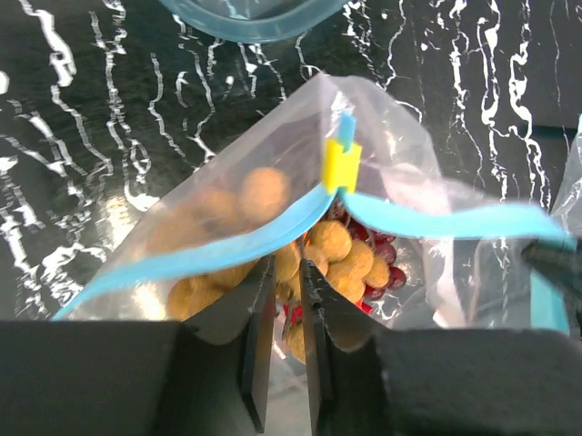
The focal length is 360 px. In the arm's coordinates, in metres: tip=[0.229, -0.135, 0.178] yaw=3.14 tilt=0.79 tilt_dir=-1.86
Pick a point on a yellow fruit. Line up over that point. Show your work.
Yellow fruit: pixel (328, 235)
Where the gripper would land: (235, 221)
Gap right in the picture ≈ 0.030 m
Gap up in the picture ≈ 0.007 m (measured in the arm's xy plane; from this camera angle, the point appears below the landing spot)
Picture right, in the arm's axes = (cos(yaw), sin(yaw)) = (cos(3.14), sin(3.14)) = (-1.000, 0.002)
Picture up, in the arm's axes = (-sin(yaw), cos(yaw)) = (-0.002, -1.000)
Move = gap right * picture right + gap up * picture up = 0.030 * (-1.000, 0.002) + 0.007 * (-0.002, -1.000) = (-0.030, -0.007) m
Goal = tip + move = (0.229, -0.135) + (-0.030, -0.007) = (0.199, -0.142) m
Distance to move = sqrt((-0.030)^2 + (-0.007)^2) = 0.031 m
Already lined up (within 0.02 m)? 0.031 >= 0.02, so no
